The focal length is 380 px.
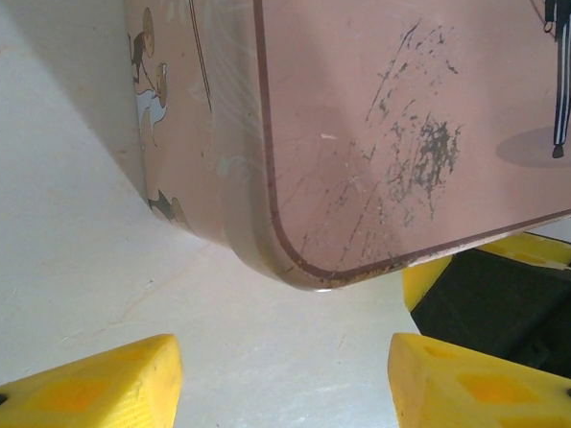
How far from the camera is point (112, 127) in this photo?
4.82 inches

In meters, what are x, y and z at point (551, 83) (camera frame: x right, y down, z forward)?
(0.072, -0.036, 0.103)

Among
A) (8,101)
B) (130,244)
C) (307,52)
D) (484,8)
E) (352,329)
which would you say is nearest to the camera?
(307,52)

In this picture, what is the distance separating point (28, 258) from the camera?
0.113 m

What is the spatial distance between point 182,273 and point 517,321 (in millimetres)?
126

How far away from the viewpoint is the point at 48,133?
11.3 cm

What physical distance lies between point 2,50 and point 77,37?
0.021m

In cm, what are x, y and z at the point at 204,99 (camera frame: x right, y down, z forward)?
(-1.6, -2.3, 7.6)

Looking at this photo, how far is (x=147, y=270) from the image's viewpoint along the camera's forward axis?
0.433ft

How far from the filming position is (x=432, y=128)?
80mm

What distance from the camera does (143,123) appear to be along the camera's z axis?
0.120 meters

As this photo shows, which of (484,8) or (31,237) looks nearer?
(484,8)

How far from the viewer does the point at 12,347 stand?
0.368 feet

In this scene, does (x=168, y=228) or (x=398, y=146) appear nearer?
(x=398, y=146)

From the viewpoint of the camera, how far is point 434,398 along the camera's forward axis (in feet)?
0.223

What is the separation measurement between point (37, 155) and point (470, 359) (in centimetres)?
12.7

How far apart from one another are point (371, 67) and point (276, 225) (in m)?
0.035

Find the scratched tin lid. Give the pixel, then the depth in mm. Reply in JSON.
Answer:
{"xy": [374, 127], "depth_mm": 72}
